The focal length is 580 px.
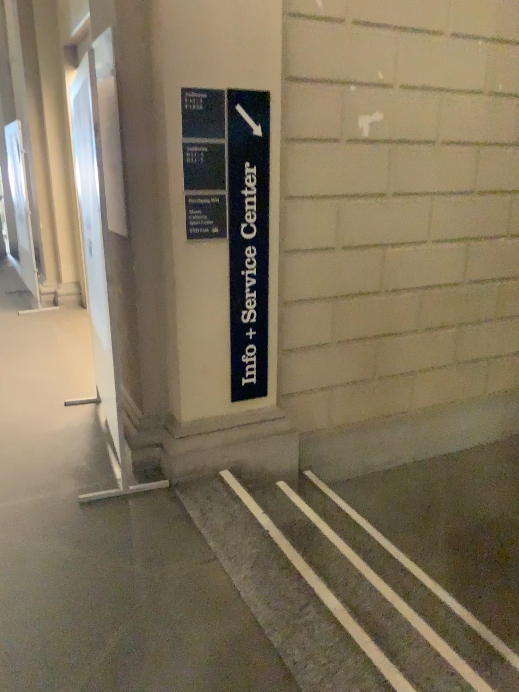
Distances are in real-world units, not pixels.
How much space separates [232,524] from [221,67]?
200 cm

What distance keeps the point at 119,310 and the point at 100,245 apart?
1.00 ft

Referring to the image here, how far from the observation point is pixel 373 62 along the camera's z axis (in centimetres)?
298

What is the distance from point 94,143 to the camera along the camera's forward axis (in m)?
2.30

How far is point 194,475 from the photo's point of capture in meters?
2.90

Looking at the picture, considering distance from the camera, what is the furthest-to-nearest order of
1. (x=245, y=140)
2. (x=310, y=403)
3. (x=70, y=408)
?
(x=70, y=408)
(x=310, y=403)
(x=245, y=140)

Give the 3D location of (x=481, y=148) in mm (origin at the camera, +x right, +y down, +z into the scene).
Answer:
(1321, -1170, 3457)

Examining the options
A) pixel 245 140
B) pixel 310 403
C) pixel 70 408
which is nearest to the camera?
pixel 245 140

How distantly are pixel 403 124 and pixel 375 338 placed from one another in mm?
1217

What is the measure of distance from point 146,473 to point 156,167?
1.49m

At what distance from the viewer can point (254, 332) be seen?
2.93 metres

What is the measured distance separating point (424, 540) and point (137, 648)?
1.72m

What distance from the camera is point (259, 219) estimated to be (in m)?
2.78

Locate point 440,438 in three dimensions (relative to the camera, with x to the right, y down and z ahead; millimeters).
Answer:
(1238, 646, 3967)

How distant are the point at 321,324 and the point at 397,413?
91 centimetres

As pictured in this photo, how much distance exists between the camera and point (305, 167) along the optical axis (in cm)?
297

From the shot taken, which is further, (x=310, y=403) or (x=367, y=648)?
(x=310, y=403)

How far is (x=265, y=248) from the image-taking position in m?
2.83

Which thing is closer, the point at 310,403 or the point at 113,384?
the point at 113,384

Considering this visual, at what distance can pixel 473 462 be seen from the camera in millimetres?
3883

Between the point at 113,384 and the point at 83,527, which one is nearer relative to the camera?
the point at 83,527

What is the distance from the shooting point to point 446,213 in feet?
11.4

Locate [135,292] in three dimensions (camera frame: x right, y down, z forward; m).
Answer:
(-0.61, -0.25, 2.83)
